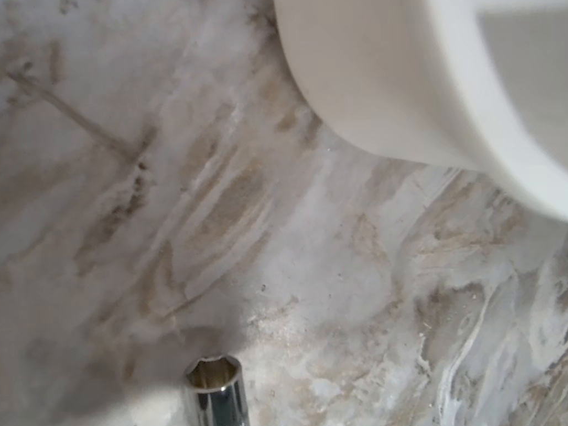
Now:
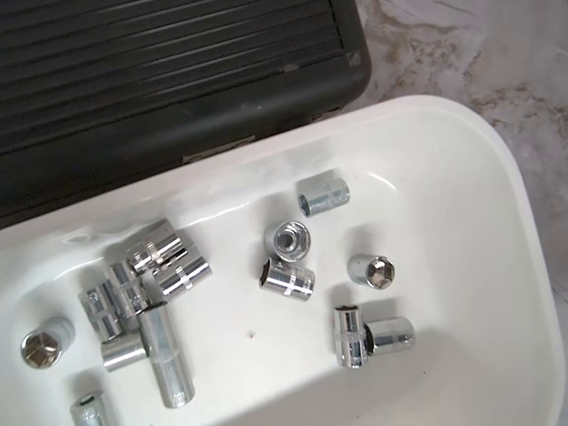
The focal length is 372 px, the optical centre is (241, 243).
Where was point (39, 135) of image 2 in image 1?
out of view
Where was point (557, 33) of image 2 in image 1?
out of view
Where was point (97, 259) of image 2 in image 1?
out of view
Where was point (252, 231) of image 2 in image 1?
out of view
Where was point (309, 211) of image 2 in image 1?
out of view
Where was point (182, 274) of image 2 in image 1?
out of view
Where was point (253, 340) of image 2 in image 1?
out of view
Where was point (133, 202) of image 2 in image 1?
out of view
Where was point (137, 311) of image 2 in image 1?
out of view
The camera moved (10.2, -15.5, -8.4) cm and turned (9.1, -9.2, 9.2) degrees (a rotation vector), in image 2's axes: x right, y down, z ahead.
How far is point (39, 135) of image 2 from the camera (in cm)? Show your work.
Same point in image 1: out of view, so can't triangulate
Estimated depth ~ 12.5 cm
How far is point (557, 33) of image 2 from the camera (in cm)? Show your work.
Same point in image 1: out of view, so can't triangulate
Estimated depth ~ 23.1 cm
